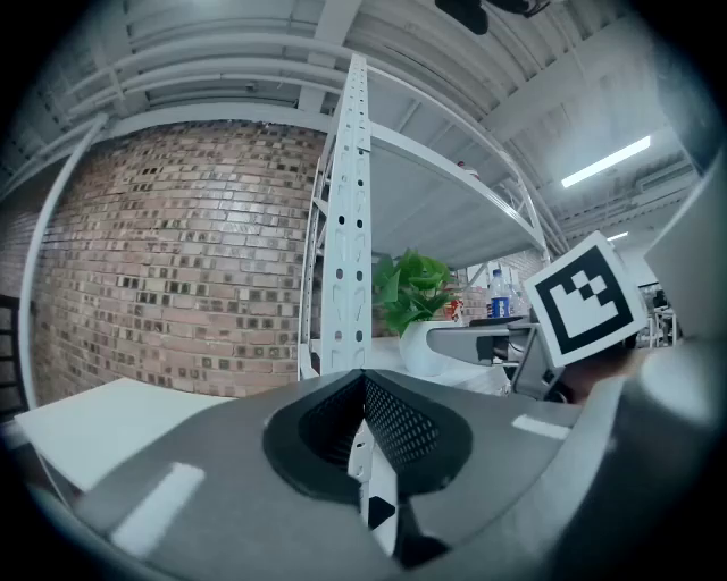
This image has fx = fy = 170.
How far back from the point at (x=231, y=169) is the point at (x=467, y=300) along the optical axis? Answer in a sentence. Relative to the camera, the point at (x=467, y=300) is deeper than the point at (x=231, y=169) by 18.5 inches.
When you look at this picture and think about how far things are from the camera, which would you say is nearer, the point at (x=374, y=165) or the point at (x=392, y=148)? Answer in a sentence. Looking at the point at (x=374, y=165) and the point at (x=392, y=148), what sits nearer the lens is the point at (x=392, y=148).
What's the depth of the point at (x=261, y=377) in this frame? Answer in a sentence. Along the camera's viewing axis, the point at (x=261, y=377) is 24.0 inches out.
